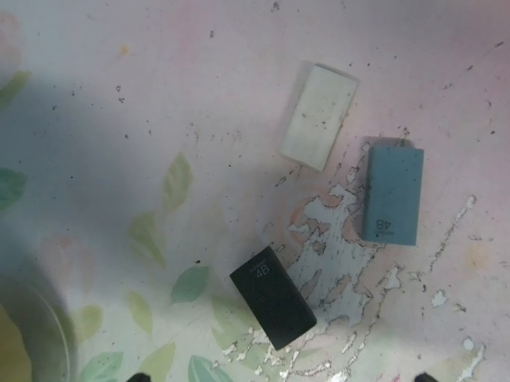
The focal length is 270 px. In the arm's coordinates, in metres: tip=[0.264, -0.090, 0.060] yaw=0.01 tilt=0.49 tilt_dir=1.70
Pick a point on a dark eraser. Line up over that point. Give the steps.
Dark eraser: at (274, 299)
Spot straight below the gripper: (290, 325)
Offset right in the image ≈ -0.008 m
Offset up in the image ≈ 0.012 m
Image right, in the arm's axes = (cos(yaw), sin(yaw)) = (cos(0.01), sin(0.01)) = (1.000, 0.010)
Image up, in the arm's axes = (-sin(yaw), cos(yaw)) = (-0.010, 1.000)
Move = offset right × image right + offset up × image up = -0.008 × (1.000, 0.010) + 0.012 × (-0.010, 1.000) = (-0.008, 0.012) m
New position = tip + move = (0.264, -0.090) + (-0.008, 0.012) = (0.256, -0.078) m
Distance to move = √((-0.008)² + 0.012²) = 0.014 m
Lined up to begin with (within 0.02 m)? 0.014 < 0.02, so yes
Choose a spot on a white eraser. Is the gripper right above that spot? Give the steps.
White eraser: at (328, 89)
Spot straight below the gripper: (290, 325)
Offset right in the image ≈ 0.019 m
Offset up in the image ≈ 0.109 m
Image right, in the arm's axes = (cos(yaw), sin(yaw)) = (cos(0.01), sin(0.01)) = (1.000, 0.010)
Image up, in the arm's axes = (-sin(yaw), cos(yaw)) = (-0.010, 1.000)
Move = offset right × image right + offset up × image up = 0.019 × (1.000, 0.010) + 0.109 × (-0.010, 1.000) = (0.018, 0.109) m
New position = tip + move = (0.264, -0.090) + (0.018, 0.109) = (0.282, 0.019) m
Distance to move = √(0.018² + 0.109²) = 0.110 m
Lined up (within 0.02 m)? 0.110 ≥ 0.02, so no
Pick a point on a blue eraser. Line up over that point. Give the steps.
Blue eraser: at (393, 189)
Spot straight below the gripper: (290, 325)
Offset right in the image ≈ 0.050 m
Offset up in the image ≈ 0.063 m
Image right, in the arm's axes = (cos(yaw), sin(yaw)) = (cos(0.01), sin(0.01)) = (1.000, 0.010)
Image up, in the arm's axes = (-sin(yaw), cos(yaw)) = (-0.010, 1.000)
Move = offset right × image right + offset up × image up = 0.050 × (1.000, 0.010) + 0.063 × (-0.010, 1.000) = (0.049, 0.064) m
New position = tip + move = (0.264, -0.090) + (0.049, 0.064) = (0.313, -0.026) m
Distance to move = √(0.049² + 0.064²) = 0.081 m
Lined up to begin with (within 0.02 m)? 0.081 ≥ 0.02, so no
